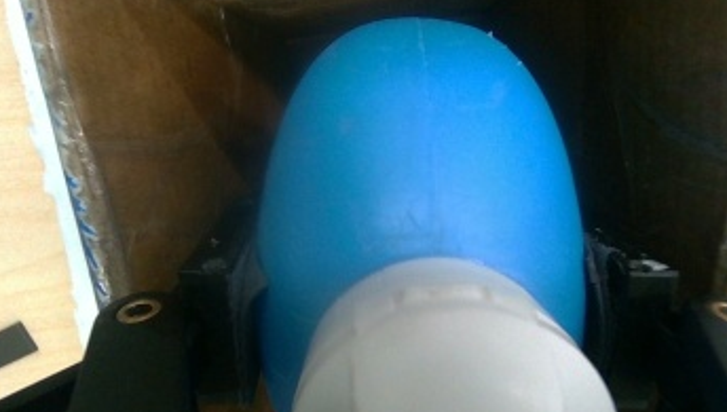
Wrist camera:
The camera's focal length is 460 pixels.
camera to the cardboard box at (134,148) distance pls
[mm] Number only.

81

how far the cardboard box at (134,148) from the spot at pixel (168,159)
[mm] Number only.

11

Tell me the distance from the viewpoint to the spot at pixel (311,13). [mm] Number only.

154

